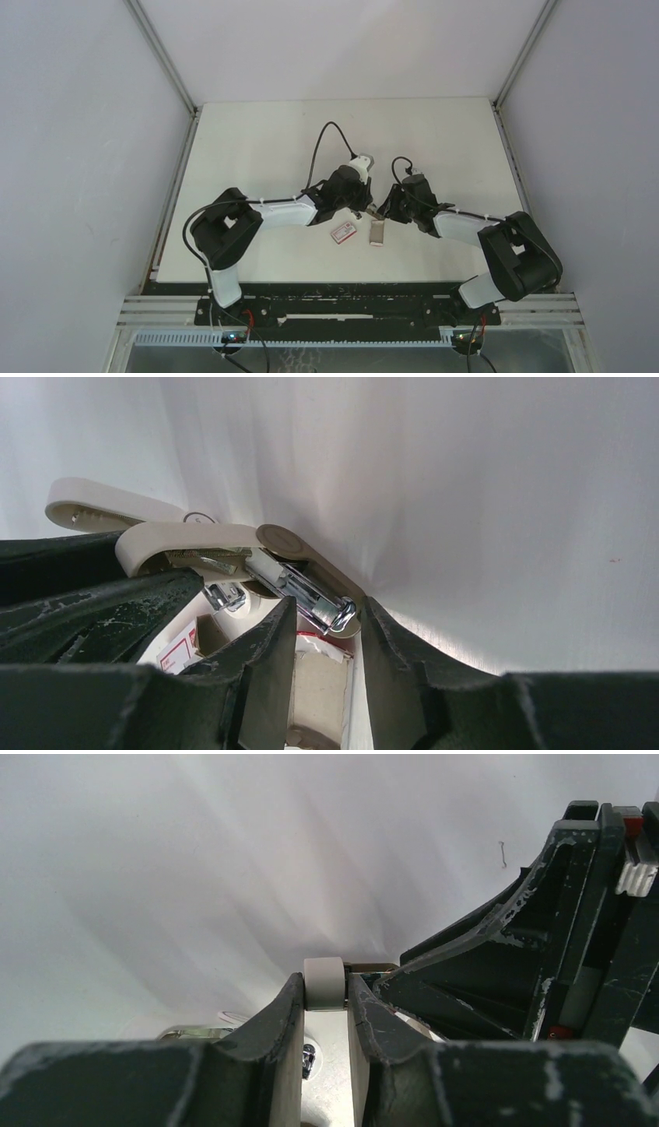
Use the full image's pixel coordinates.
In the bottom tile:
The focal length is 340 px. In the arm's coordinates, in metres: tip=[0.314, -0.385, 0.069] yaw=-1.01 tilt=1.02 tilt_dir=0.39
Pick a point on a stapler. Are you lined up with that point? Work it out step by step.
Stapler: pixel (325, 981)
Going straight down, the gripper lands at: (327, 982)
Error right in the image: about -0.005 m
Error up in the image: about 0.001 m
Image right, in the arm's axes = (cos(yaw), sin(yaw)) = (cos(-1.01), sin(-1.01)) = (0.532, -0.847)
Image up, in the arm's axes = (-sin(yaw), cos(yaw)) = (0.847, 0.532)
Move = error right * image right + error up * image up = -0.005 * (0.532, -0.847) + 0.001 * (0.847, 0.532) = (-0.002, 0.005) m
New position = tip + move = (0.314, -0.385) + (-0.002, 0.005) = (0.312, -0.380) m
Distance to move = sqrt((-0.002)^2 + 0.005^2) = 0.005 m
Lined up (within 0.02 m)? 0.005 < 0.02, so yes
